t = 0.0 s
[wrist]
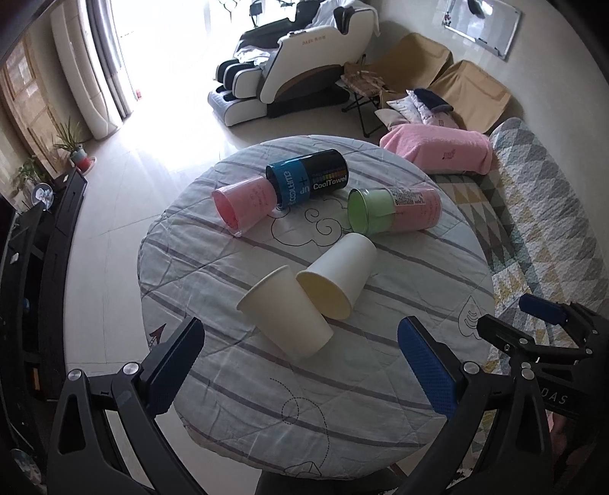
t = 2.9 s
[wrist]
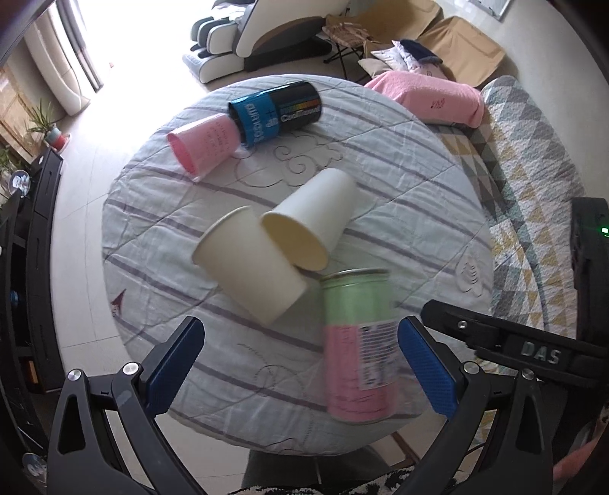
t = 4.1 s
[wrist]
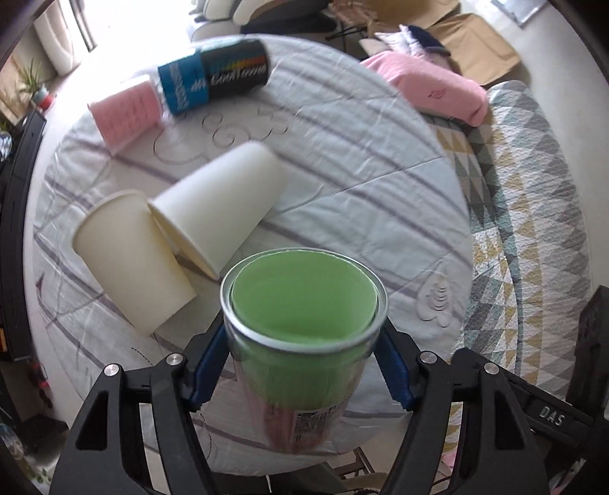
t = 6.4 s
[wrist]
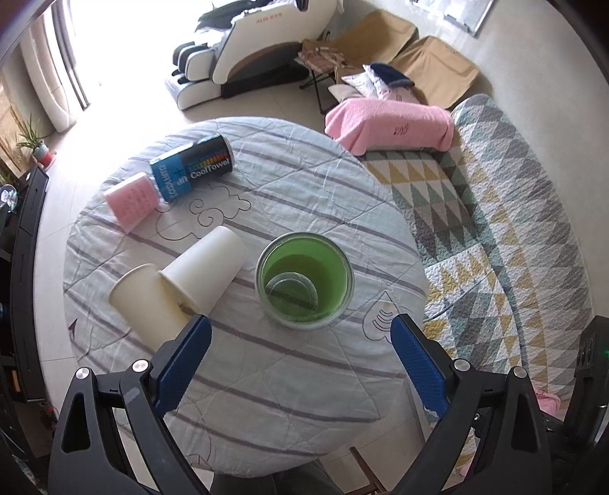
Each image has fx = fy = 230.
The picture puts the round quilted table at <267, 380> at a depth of twenty-three centimetres.
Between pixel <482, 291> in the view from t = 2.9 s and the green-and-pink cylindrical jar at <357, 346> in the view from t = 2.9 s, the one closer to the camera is the green-and-pink cylindrical jar at <357, 346> in the view from t = 2.9 s.
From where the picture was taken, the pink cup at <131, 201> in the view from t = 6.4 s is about twenty-four centimetres away.
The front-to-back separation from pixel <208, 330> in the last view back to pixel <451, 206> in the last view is seventy-six centimetres.
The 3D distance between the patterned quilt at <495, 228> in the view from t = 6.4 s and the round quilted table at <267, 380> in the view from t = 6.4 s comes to one hundred nine centimetres.
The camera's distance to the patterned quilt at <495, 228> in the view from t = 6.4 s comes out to seventy-eight centimetres.
